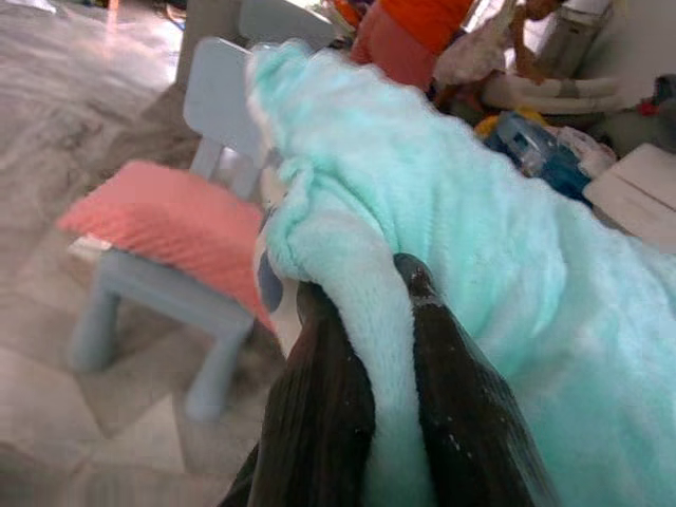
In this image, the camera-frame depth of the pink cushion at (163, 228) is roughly 28.4 inches.
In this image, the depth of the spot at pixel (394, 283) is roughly 2.8 inches.
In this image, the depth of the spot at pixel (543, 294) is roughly 4.4 inches.
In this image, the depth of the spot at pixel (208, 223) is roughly 30.5 inches.
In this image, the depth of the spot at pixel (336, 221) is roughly 3.2 inches.
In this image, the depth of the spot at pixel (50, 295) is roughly 36.8 inches.
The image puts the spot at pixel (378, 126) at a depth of 4.8 inches.
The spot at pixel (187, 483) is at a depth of 31.5 inches.
